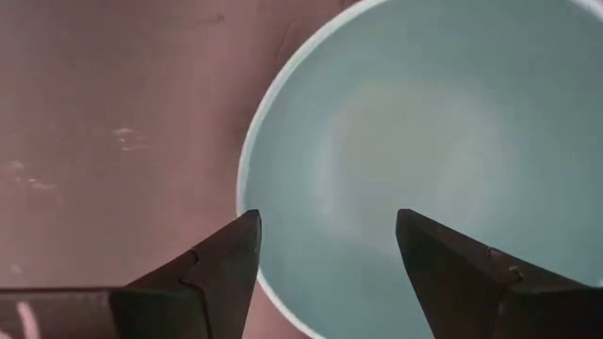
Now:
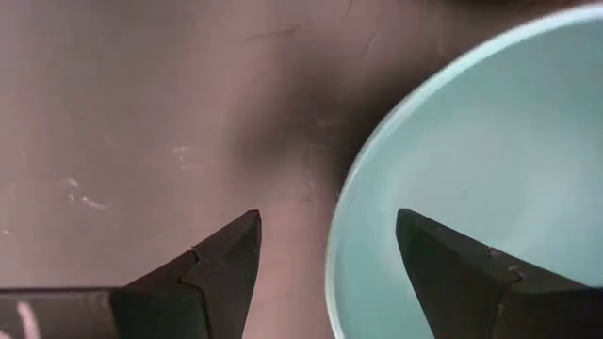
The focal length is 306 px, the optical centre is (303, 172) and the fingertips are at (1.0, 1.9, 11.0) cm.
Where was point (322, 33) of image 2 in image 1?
[248, 19]
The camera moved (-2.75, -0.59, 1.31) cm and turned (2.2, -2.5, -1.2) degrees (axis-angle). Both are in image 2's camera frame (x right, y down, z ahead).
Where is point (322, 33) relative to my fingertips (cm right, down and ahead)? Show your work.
Same point in image 1: (248, 19)
Lens distortion: small
With the camera's turn undone = (248, 19) rotated by (-2.2, 2.5, 1.2) degrees = (266, 33)
Parallax in x = 266 - 322 = -56 px
Pixels from centre = 266 - 303 = -37 px
Depth = (focal length · move right - pixels from centre · move ahead) / parallax = (306 · (-2.75) - (-37) · 1.31) / (-56) = (-841.5 - (-48.47)) / (-56) = -793.03 / (-56) = 14.2 cm
Right of the camera = (x - centre x) · depth / focal length = (322 - 303) · 14.2 / 306 = 0.9 cm
Down from the camera = (y - centre y) · depth / focal length = (33 - 172) · 14.2 / 306 = -6.5 cm
Offset = (right, down, depth) - fingertips = (0.9, -6.5, 14.2) - (1.0, 1.9, 11.0) = (-0.1, -8.4, 3.2) cm
Is that point where the fingertips would close? no
